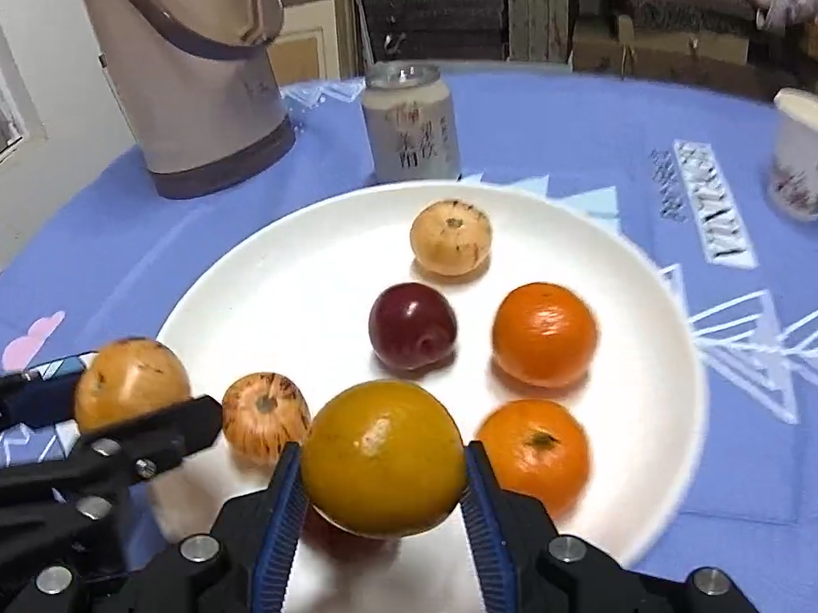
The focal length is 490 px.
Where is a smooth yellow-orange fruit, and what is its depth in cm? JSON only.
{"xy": [386, 457], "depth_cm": 9.7}
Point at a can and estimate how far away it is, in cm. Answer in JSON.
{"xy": [411, 132], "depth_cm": 31.2}
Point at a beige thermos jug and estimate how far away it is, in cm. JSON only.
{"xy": [181, 24], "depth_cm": 30.1}
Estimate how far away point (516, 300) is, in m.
0.200
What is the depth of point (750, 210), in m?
0.283
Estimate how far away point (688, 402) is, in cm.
16.7
